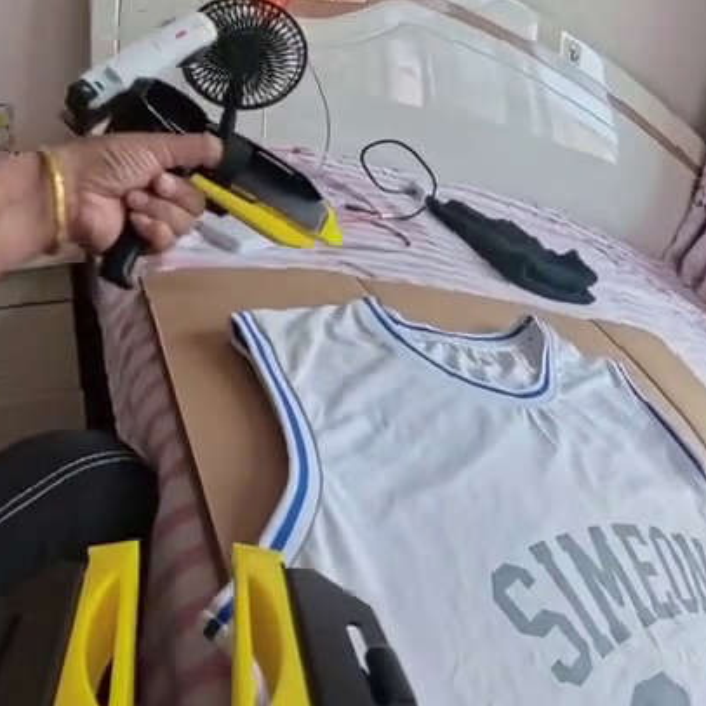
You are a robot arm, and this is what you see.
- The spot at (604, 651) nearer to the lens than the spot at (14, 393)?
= Yes.
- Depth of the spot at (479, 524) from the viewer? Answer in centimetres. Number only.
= 39.0
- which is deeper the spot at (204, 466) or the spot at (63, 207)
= spot at (204, 466)
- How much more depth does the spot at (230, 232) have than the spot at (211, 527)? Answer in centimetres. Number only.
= 44.7
